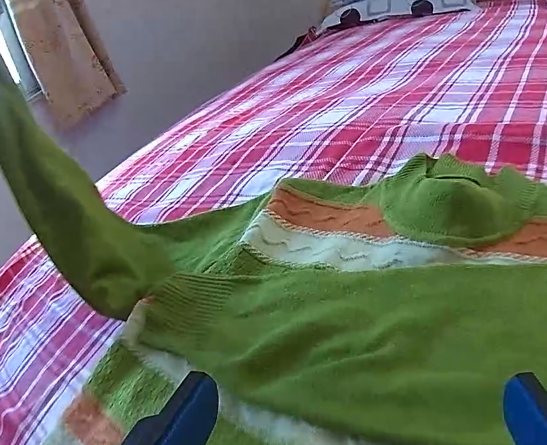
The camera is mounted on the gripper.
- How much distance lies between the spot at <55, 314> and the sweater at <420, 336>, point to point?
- 16.2 inches.
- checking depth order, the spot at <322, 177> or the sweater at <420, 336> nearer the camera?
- The sweater at <420, 336>.
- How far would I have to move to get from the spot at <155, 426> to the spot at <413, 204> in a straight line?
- 9.6 inches.
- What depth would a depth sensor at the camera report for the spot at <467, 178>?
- 11.4 inches.
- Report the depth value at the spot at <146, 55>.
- 64.6 inches.
